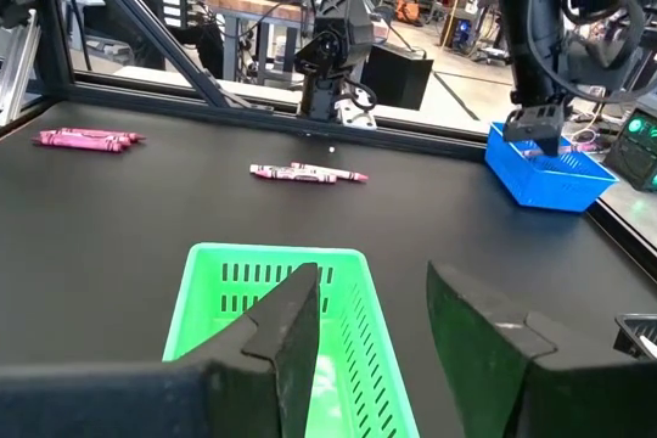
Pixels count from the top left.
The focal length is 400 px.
**Relative to the photo, should the green bin @ (x=359, y=405) be pushed down or up so it arrives at the magenta crayon @ (x=346, y=175)?**
up

**To get to the green bin @ (x=359, y=405), which way along the depth axis does the magenta crayon @ (x=346, y=175) move, closer to the camera or farther from it?**
closer

